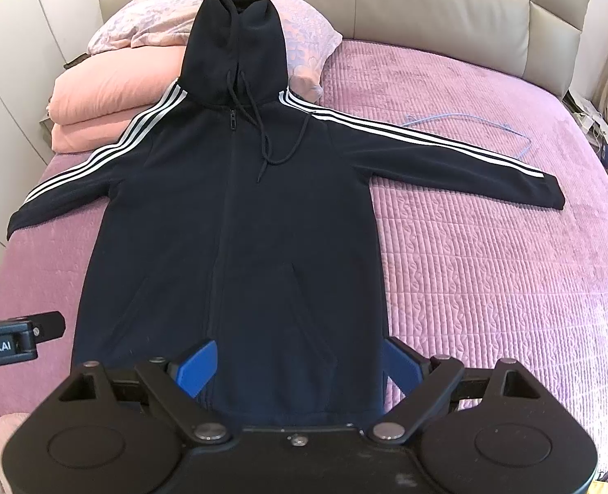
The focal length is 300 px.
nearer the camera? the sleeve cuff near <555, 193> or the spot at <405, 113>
sleeve cuff near <555, 193>
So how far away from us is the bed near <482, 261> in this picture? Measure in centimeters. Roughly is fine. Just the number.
44
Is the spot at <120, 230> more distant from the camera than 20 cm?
yes
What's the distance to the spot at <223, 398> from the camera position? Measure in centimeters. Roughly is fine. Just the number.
34
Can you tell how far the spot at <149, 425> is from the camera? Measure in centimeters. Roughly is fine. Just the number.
5
